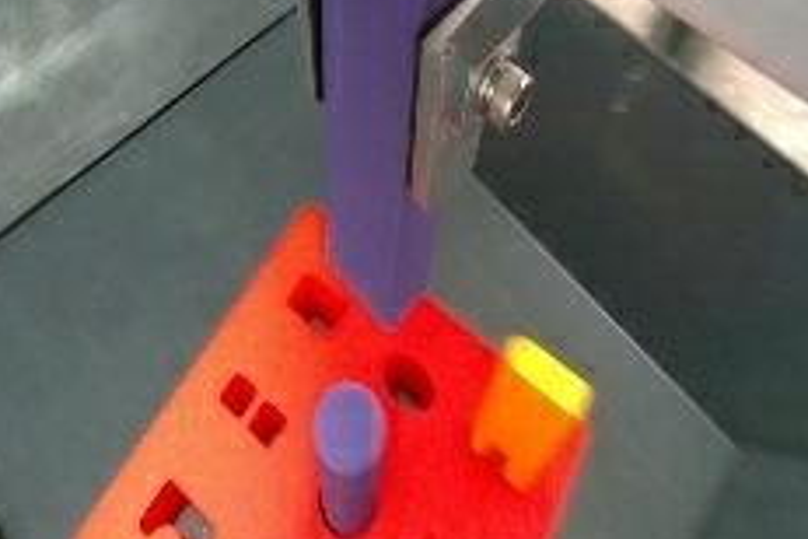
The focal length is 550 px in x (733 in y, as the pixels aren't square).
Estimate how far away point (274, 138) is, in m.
0.51
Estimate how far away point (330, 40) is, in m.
0.15
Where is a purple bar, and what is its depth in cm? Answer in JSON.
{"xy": [351, 425], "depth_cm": 25.0}
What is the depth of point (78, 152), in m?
0.48
